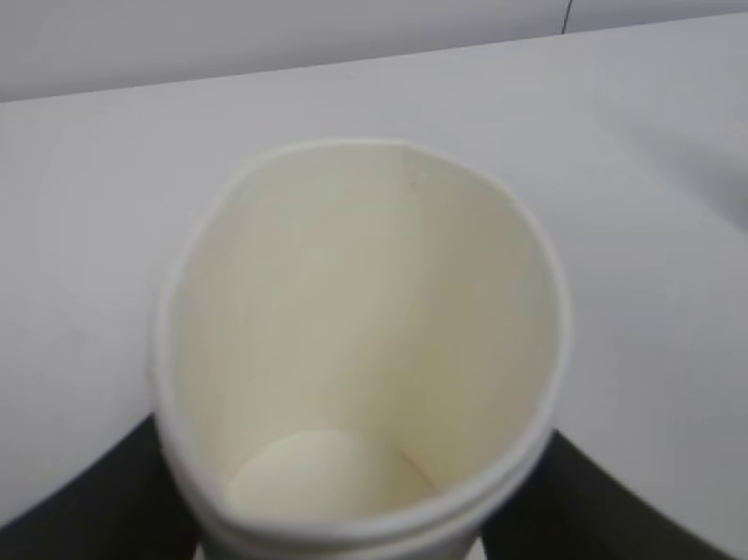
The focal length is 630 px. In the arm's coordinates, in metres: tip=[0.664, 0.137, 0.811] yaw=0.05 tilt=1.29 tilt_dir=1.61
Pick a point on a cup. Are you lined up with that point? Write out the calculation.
Cup: pixel (366, 329)
Where the gripper would land if lowered vertically: (340, 529)
Error right in the image ≈ 0.003 m
Error up in the image ≈ 0.026 m
Image right, in the arm's axes = (cos(yaw), sin(yaw)) = (cos(0.05), sin(0.05)) = (0.999, 0.050)
Image up, in the arm's axes = (-sin(yaw), cos(yaw)) = (-0.050, 0.999)
Move = error right * image right + error up * image up = 0.003 * (0.999, 0.050) + 0.026 * (-0.050, 0.999) = (0.002, 0.026) m
Target = tip + move = (0.664, 0.137) + (0.002, 0.026) = (0.666, 0.163) m
Distance to move = sqrt(0.002^2 + 0.026^2) = 0.026 m
Lined up (within 0.02 m)? 0.026 >= 0.02, so no
